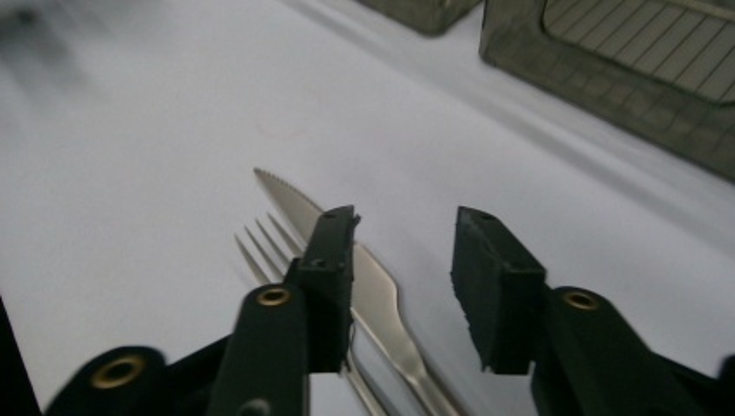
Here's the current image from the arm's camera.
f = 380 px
the fork seen at <271, 250> z distance from camera ... 17.3 cm
larger camera distance pixel <37, 217> or pixel <429, 182> ... pixel <37, 217>
range to the knife seen at <299, 208> ... 18.2 cm
measured depth of pixel <111, 297> ... 17.3 cm
